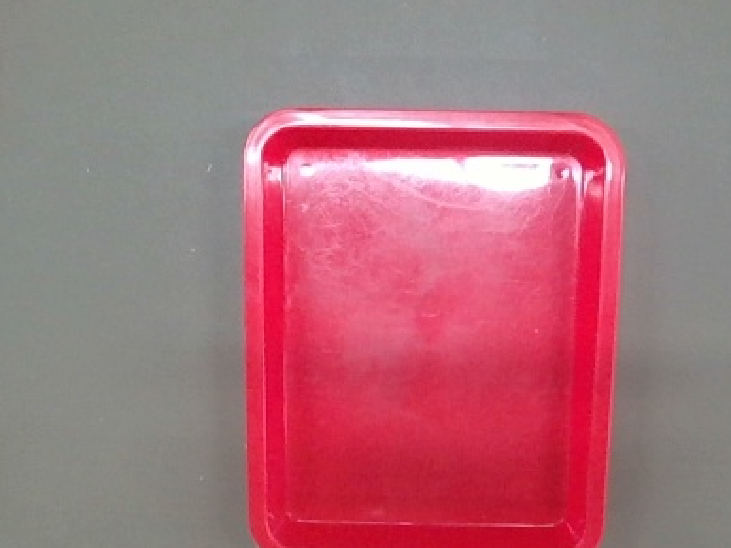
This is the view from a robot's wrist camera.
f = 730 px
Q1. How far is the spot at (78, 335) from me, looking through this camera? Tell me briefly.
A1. Close to 57 centimeters.

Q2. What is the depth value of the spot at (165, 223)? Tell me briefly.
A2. The spot at (165, 223) sits about 56 centimeters away.

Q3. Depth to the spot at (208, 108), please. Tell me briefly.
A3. Somewhere near 55 centimeters.

